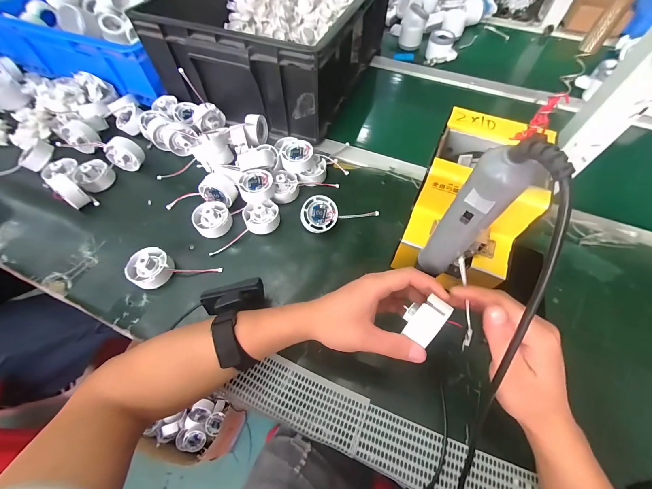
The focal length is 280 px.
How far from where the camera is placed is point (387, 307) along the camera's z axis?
0.307m

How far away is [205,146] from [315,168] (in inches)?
7.31

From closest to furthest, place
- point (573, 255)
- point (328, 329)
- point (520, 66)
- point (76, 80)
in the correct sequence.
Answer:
1. point (328, 329)
2. point (573, 255)
3. point (76, 80)
4. point (520, 66)

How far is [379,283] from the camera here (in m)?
0.271

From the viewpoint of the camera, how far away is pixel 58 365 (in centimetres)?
74.1

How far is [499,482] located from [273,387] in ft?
0.822

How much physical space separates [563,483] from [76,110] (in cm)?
89.3

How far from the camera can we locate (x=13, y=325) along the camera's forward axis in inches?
24.91

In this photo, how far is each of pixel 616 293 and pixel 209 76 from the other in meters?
0.740

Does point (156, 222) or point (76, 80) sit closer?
point (156, 222)

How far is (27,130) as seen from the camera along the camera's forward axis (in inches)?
22.17

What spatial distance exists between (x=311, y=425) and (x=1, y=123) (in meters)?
0.863

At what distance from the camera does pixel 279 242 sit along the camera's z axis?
442 millimetres

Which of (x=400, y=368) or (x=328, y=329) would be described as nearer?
(x=328, y=329)

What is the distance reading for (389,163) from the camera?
0.512 metres

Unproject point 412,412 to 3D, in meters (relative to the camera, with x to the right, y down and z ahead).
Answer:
(0.096, 0.186, 0.310)

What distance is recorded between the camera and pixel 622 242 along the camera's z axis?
40.4 centimetres

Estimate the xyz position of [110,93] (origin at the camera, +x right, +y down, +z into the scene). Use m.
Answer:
(-0.457, -0.320, 0.594)

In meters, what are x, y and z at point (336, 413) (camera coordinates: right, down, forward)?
(0.012, 0.192, 0.318)

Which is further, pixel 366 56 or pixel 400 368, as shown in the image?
pixel 366 56

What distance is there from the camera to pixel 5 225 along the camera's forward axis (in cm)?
52.4

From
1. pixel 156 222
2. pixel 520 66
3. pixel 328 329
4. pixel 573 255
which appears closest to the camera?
pixel 328 329

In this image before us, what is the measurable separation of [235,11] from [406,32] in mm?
414
